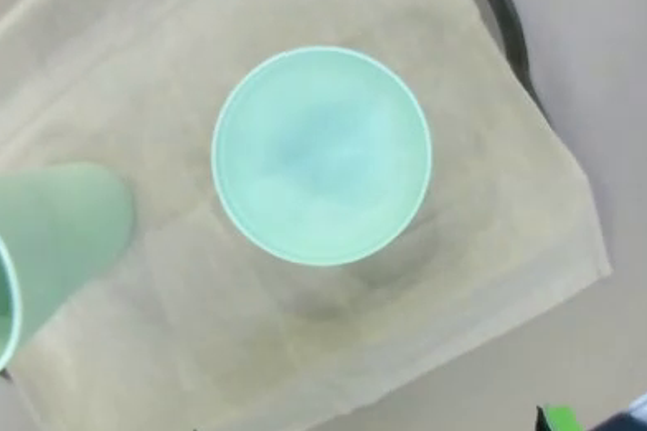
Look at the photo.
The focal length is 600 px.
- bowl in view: yes
